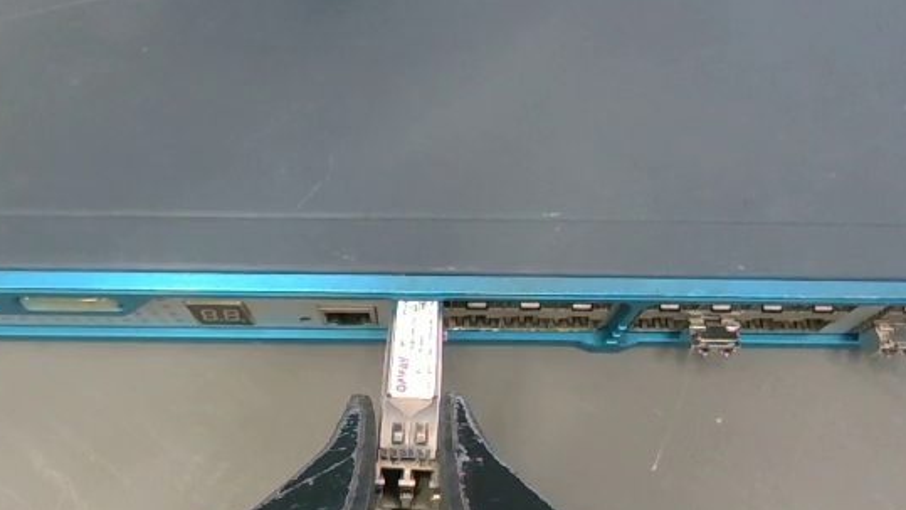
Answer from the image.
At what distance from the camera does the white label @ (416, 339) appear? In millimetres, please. approx. 151 mm
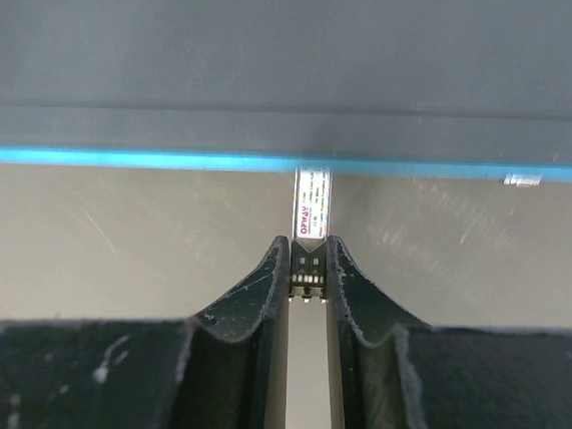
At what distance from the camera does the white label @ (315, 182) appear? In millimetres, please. approx. 139 mm
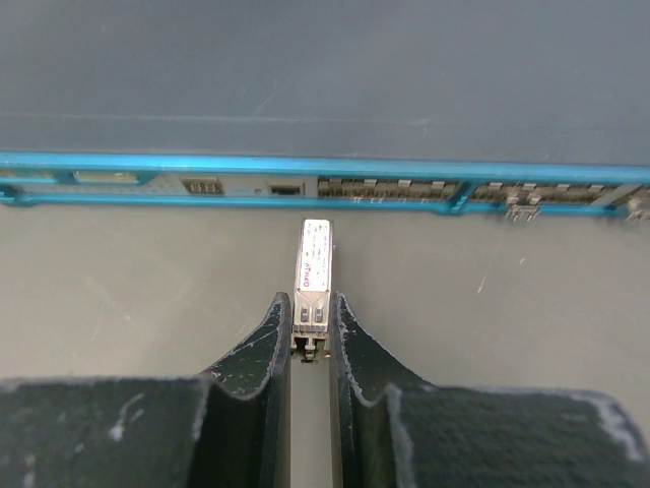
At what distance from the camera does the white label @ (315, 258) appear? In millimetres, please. approx. 151 mm
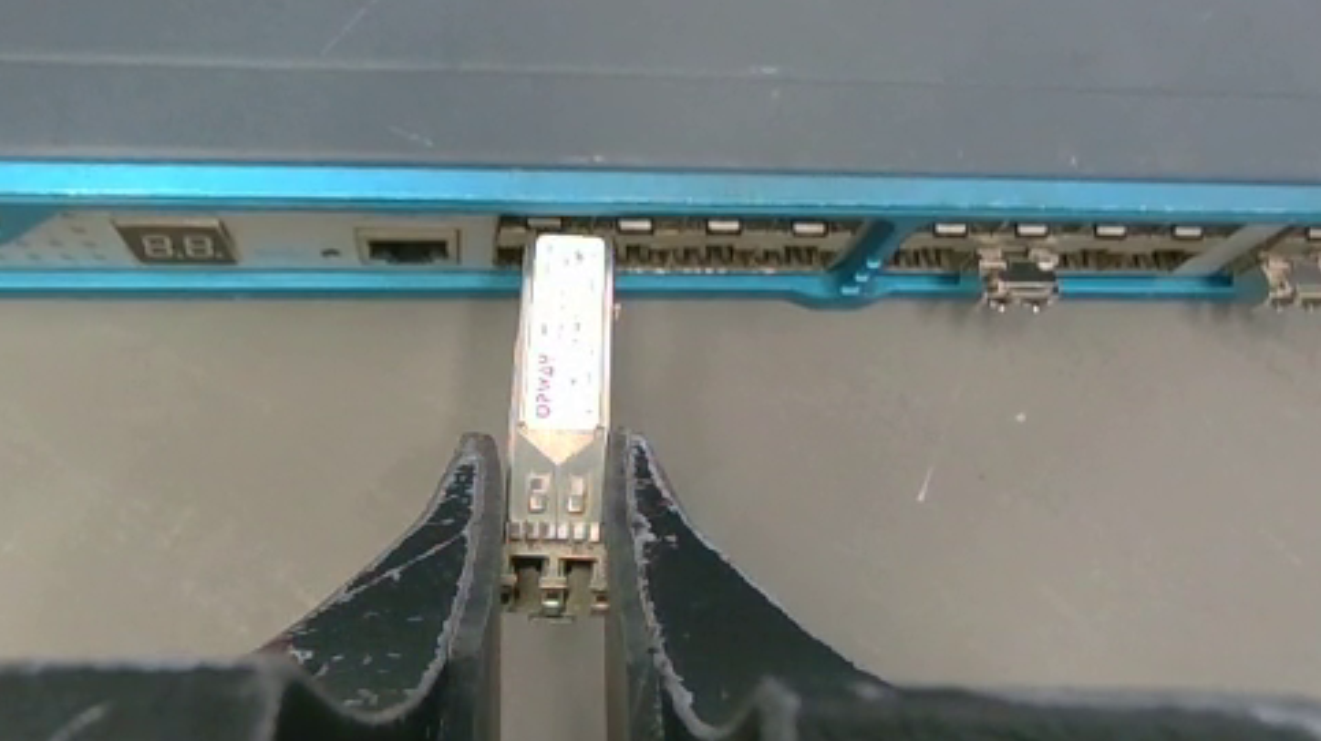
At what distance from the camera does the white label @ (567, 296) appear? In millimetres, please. approx. 154 mm
